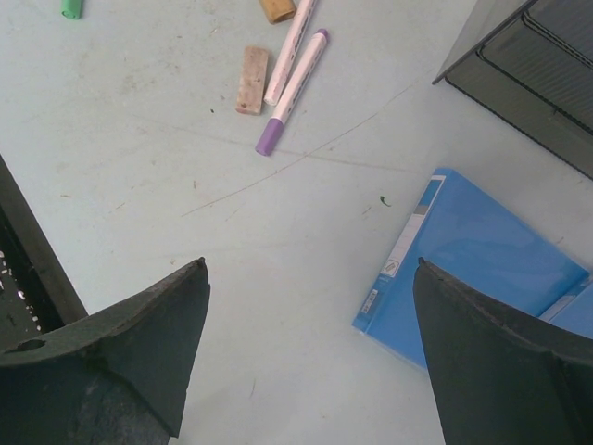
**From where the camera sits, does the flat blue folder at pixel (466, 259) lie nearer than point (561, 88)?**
No.

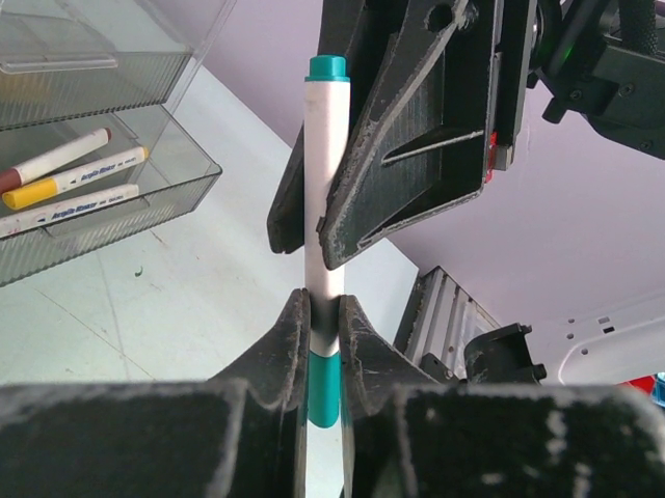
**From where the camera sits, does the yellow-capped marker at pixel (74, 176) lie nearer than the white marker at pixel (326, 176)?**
No.

